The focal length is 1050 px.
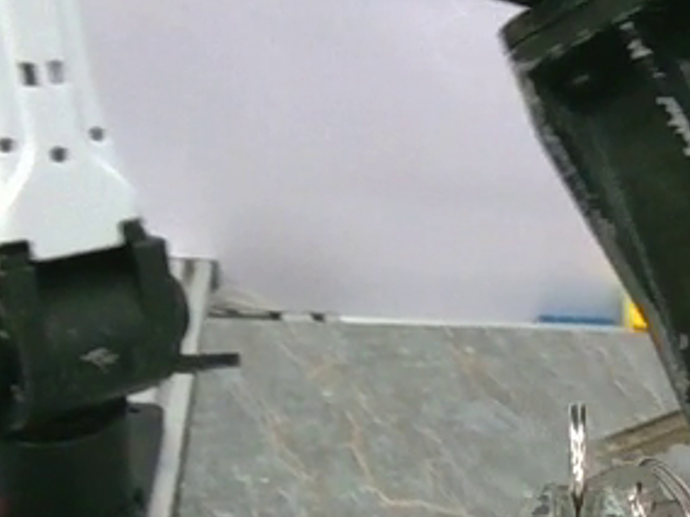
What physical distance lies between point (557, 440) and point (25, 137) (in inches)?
13.08

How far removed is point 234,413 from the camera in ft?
2.04

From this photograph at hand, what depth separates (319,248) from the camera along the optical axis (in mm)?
810

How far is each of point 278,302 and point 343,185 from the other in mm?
105

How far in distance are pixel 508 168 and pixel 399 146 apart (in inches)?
3.20

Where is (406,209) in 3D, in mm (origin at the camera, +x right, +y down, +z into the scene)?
(49, -35, 798)

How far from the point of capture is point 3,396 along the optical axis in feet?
1.44

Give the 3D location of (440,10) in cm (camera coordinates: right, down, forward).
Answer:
(6.8, -16.6, 73.7)

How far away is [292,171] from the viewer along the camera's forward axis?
2.572 feet

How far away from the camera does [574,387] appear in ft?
2.19

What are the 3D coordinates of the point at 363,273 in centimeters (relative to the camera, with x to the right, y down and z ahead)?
(1.7, 1.2, 81.9)

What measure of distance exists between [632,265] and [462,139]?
1.952ft

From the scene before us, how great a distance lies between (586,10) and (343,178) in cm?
61.0

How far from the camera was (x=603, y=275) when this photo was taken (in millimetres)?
822

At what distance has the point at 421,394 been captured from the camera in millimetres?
649

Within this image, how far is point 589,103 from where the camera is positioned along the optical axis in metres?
0.19

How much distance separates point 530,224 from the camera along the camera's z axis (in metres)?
0.80
